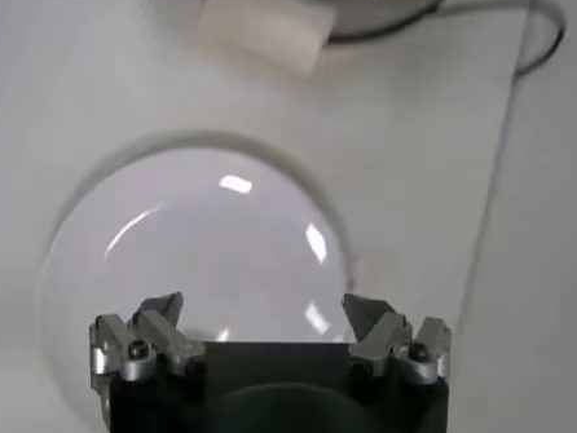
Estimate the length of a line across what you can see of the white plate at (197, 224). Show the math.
Actual span ≈ 30.3 cm
Edge pixels: (40, 318), (325, 220)
Span in the image = √((325 - 40)² + (318 - 220)²) = 301 px
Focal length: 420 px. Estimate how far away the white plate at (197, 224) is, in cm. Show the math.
Depth = focal length × actual span / span in the image = 420 × 30.3 / 301 = 42.3 cm
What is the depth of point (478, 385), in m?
0.469
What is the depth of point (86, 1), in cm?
42.9
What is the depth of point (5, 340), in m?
0.412
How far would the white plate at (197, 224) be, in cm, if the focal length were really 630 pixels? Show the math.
Depth = focal length × actual span / span in the image = 630 × 30.3 / 301 = 63.4 cm
